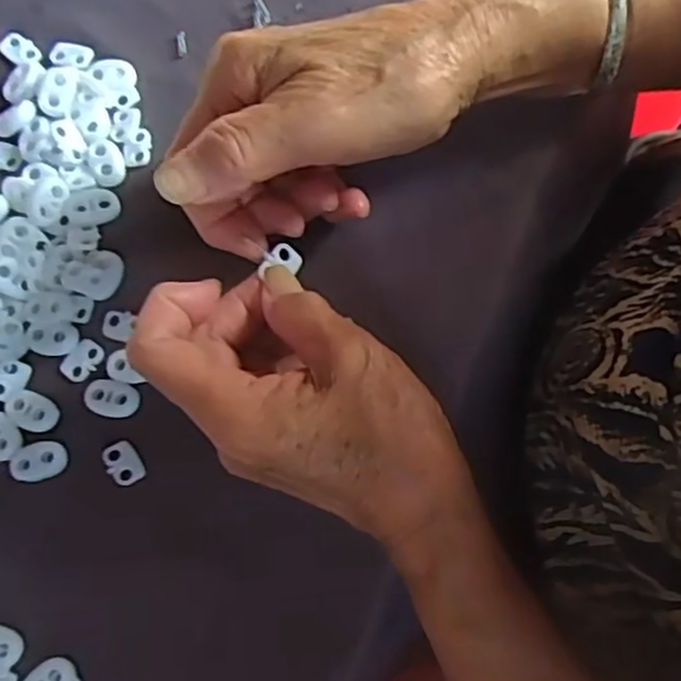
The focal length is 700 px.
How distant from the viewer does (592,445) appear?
291 mm

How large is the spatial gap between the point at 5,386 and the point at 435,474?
0.645ft

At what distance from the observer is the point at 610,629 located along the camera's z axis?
11.59 inches

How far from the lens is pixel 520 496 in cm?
33.0

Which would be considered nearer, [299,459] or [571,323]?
[299,459]

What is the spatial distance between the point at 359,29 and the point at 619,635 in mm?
271

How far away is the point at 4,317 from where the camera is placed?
32.3 cm

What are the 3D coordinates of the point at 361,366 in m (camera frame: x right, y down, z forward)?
(0.008, 0.010, 0.240)

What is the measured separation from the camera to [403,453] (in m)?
0.232

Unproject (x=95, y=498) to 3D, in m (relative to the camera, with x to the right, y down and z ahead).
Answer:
(-0.101, 0.068, 0.305)

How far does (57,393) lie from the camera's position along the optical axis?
0.321 meters

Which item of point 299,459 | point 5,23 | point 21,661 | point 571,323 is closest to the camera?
point 299,459

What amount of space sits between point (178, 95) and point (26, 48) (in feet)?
0.246

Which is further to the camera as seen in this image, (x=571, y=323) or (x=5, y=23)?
(x=5, y=23)

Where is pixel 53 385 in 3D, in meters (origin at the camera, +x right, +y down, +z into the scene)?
(-0.122, 0.021, 0.322)

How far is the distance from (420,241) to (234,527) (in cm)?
15.1

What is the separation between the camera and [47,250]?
0.335m

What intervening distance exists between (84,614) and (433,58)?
0.255 metres

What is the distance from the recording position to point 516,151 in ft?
1.050

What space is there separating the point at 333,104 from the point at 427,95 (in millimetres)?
34

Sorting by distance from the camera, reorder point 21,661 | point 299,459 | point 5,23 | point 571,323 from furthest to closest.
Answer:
point 5,23 → point 571,323 → point 21,661 → point 299,459

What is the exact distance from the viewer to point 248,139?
0.791 ft

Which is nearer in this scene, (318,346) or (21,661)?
(318,346)
